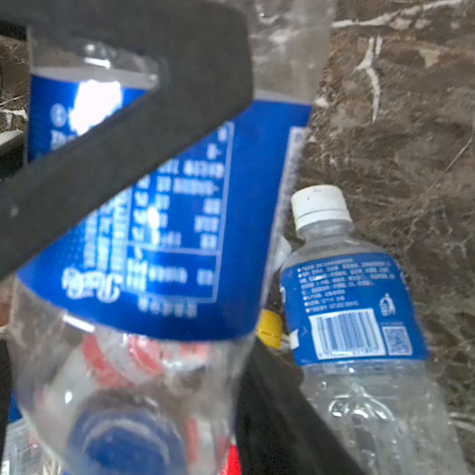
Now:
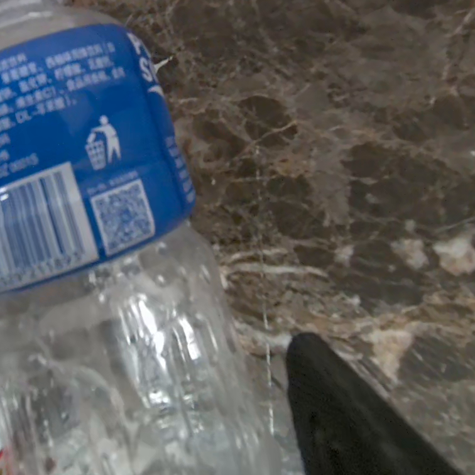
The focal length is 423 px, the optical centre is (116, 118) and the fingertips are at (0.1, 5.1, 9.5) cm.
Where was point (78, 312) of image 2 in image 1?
[373, 381]
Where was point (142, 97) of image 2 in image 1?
[403, 291]
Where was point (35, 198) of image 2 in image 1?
[355, 320]
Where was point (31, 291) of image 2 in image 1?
[354, 362]
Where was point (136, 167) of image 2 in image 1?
[402, 320]
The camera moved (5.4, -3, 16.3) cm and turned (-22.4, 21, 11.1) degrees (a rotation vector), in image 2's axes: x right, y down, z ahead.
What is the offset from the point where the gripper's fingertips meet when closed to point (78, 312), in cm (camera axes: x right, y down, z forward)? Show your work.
In image 1: (373, 381)
Lens distortion: small, but non-square pixels can throw off triangulation
Depth ≈ 8.7 cm
Right of the camera ≈ -0.8 cm
Down from the camera ≈ 3.7 cm
From the fingertips = (right, down, depth) − fingertips = (-0.8, 3.7, 8.7) − (0.1, 5.1, 9.5) = (-0.9, -1.4, -0.8) cm
Between the fingers? maybe
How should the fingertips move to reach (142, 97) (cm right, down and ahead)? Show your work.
In image 1: (403, 291)
Lens distortion: small
Corrected for the turn = (403, 291) rotated by (22.4, -21, -11.1) degrees = (213, 71)
Parallax in x = 213 − 142 = 71 px
Pixels from centre = 213 − 116 = 97 px
Depth = (focal length × move right − pixels from centre × move ahead) ÷ parallax = (423 × 5.4 − 97 × 16.3) ÷ 71 = (2284.2 − 1581.1) ÷ 71 = 703.1 ÷ 71 = 9.9 cm
Right of the camera = (x − centre x) × depth ÷ focal length = (142 − 116) × 9.9 ÷ 423 = 0.6 cm
Down from the camera = (y − centre y) × depth ÷ focal length = (97 − 118) × 9.9 ÷ 423 = -0.5 cm
From the fingertips = (right, down, depth) − fingertips = (0.6, -0.5, 9.9) − (0.1, 5.1, 9.5) = (0.5, -5.6, 0.4) cm
Between the fingers? no
